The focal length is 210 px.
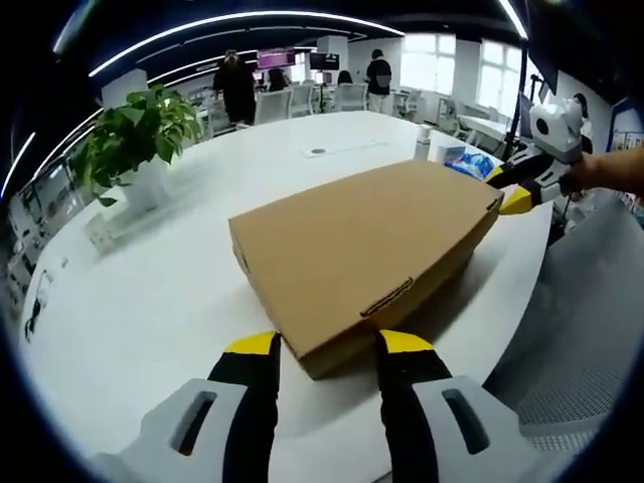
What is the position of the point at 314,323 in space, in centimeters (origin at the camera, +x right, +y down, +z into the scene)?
(-0.7, 4.1, 9.8)

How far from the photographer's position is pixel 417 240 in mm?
139

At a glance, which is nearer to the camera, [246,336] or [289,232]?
[289,232]

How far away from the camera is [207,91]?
164.95 inches

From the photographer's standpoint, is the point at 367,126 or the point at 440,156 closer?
the point at 440,156

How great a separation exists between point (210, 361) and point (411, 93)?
5149 millimetres

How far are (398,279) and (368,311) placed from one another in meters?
0.028

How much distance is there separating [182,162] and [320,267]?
80.4 centimetres

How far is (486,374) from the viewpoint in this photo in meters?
0.144

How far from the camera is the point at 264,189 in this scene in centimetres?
41.3

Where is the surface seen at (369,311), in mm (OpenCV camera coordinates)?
(20, 36, 101)

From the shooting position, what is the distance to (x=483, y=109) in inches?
118.73

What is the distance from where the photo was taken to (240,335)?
0.195 m

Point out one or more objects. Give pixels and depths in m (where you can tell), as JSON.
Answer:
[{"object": "white pot", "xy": [147, 186]}, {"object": "flat brown cardboard shoe box", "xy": [367, 252], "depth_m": 0.133}, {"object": "round white table", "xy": [151, 292], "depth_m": 0.224}]

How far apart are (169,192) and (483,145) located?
294.1cm

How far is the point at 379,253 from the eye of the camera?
13.2cm

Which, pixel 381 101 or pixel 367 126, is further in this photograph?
pixel 381 101

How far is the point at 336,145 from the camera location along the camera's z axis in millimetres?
608
